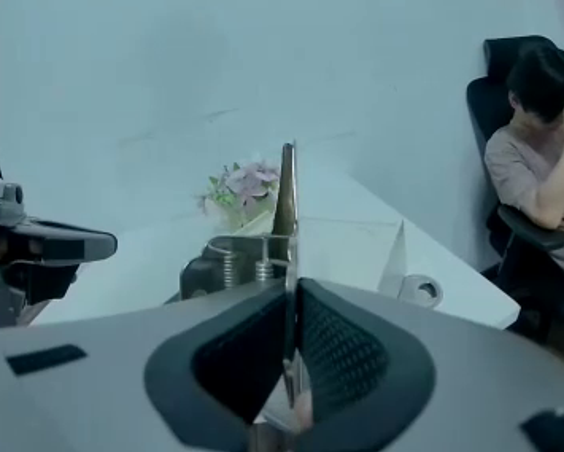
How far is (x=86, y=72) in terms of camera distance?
55.5 centimetres

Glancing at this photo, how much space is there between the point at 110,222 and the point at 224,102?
1.916 ft

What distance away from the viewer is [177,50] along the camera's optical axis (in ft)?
1.824

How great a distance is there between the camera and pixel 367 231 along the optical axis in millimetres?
322

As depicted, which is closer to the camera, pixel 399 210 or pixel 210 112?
pixel 210 112

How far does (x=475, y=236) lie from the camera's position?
0.921 meters

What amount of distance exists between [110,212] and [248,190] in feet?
2.031

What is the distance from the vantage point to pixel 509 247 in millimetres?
593

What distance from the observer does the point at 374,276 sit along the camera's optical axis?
0.248 meters

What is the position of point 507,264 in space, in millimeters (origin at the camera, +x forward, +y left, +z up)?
(619, -723, -172)

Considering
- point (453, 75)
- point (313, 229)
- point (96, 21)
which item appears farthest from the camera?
point (453, 75)

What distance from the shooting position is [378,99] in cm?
65.4

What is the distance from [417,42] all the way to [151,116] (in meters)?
0.912

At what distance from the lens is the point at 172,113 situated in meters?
0.637

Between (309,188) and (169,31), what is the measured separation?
0.657m

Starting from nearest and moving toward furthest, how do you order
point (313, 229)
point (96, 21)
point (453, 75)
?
point (313, 229) → point (96, 21) → point (453, 75)

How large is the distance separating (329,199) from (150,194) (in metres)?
0.571

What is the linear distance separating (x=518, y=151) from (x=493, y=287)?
23.13 inches

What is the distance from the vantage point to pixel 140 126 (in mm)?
646

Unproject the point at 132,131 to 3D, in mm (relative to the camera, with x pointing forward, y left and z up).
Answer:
(650, 477, 273)

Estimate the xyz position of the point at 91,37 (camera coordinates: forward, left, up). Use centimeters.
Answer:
(50.6, 64.3, 55.8)

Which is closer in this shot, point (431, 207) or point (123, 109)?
point (123, 109)

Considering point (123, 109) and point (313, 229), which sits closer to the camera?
point (313, 229)
